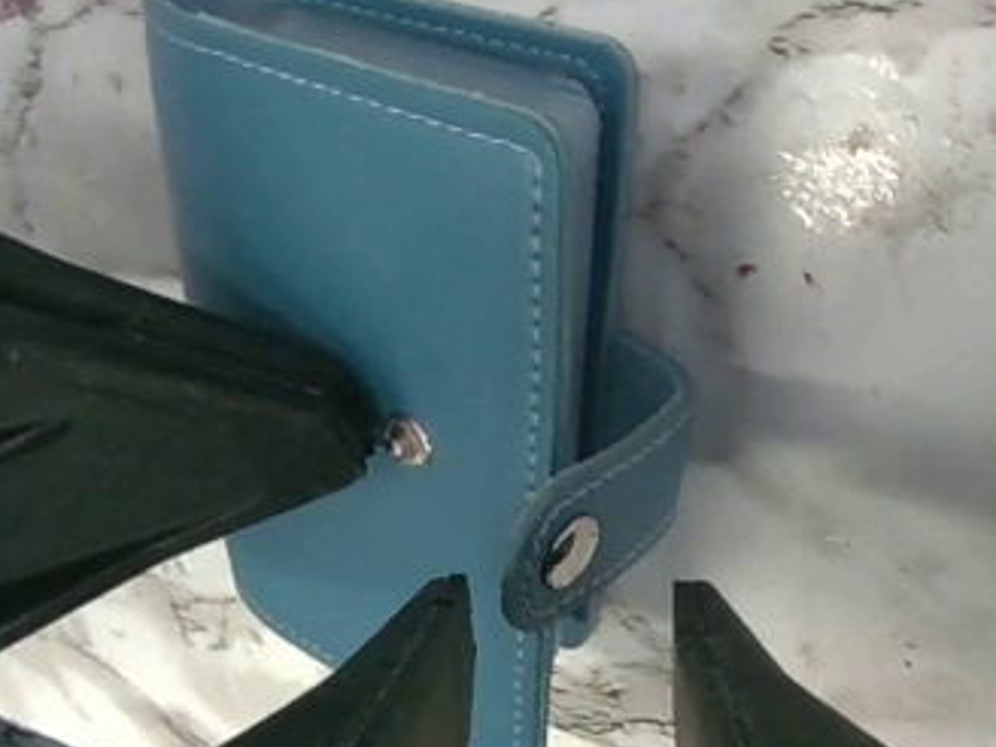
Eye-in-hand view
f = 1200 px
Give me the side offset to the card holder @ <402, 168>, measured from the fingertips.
left: 1.9 centimeters
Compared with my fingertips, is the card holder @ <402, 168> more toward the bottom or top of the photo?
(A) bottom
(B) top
B
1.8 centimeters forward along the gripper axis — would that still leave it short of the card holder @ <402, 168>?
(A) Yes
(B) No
A
